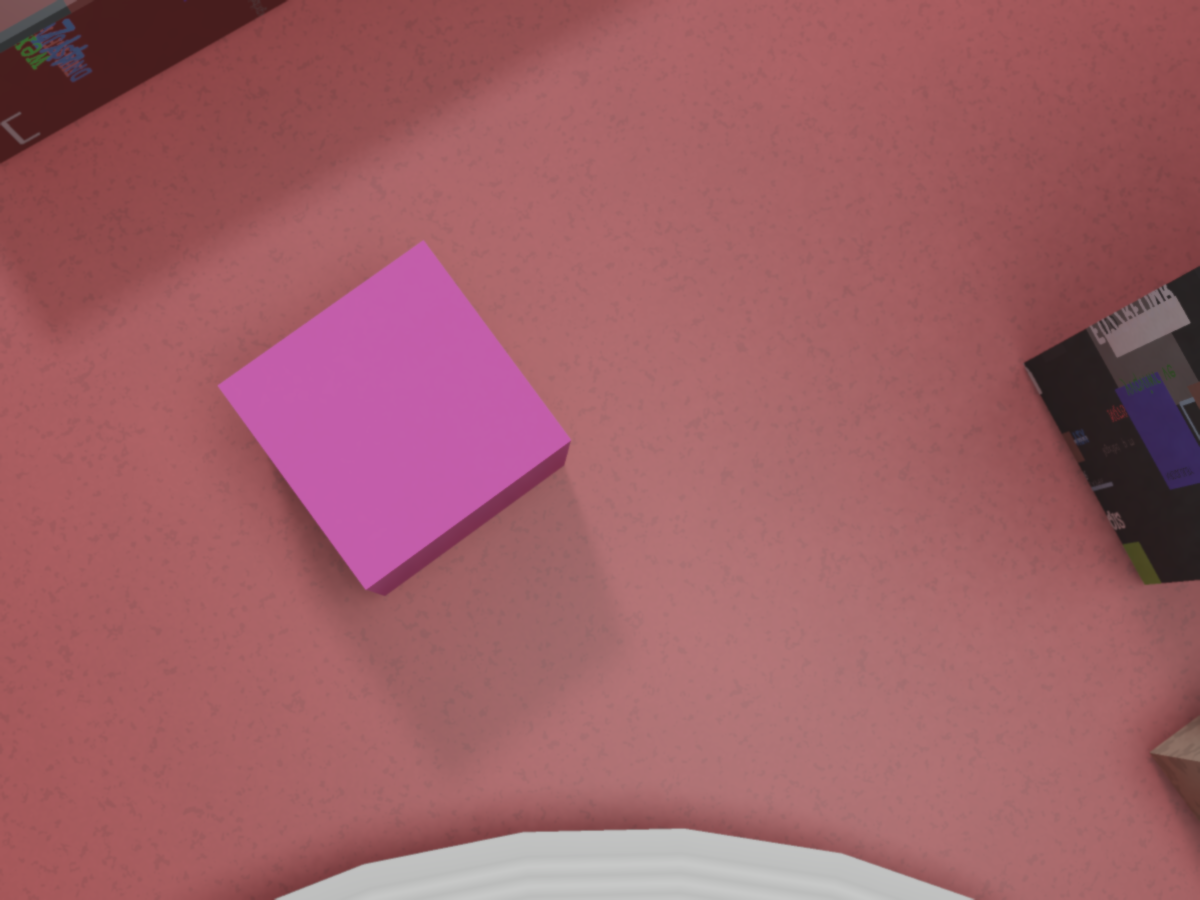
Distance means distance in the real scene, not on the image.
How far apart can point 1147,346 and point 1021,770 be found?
7.4 cm

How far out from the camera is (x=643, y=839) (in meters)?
0.24

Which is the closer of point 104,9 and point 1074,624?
point 104,9

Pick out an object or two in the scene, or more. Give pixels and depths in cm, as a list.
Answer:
- cube (398,420): 23.1 cm

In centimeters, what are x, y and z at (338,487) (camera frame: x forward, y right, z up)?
(22.9, -3.4, -0.5)

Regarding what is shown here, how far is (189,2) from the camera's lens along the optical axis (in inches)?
9.87

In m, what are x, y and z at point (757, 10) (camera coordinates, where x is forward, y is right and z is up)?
(0.274, 0.025, 0.069)

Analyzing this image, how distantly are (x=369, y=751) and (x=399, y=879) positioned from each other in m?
0.03

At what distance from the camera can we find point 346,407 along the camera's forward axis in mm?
231

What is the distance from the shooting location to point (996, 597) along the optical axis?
26.5cm

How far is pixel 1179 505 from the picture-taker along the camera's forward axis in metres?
0.24

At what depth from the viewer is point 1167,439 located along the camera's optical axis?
23.1cm

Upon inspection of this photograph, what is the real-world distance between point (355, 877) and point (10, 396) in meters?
0.09

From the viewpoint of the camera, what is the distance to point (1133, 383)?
0.764ft

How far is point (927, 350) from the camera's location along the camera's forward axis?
26.9 cm

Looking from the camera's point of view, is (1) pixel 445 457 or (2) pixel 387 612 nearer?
(1) pixel 445 457

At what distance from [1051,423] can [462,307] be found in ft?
0.32
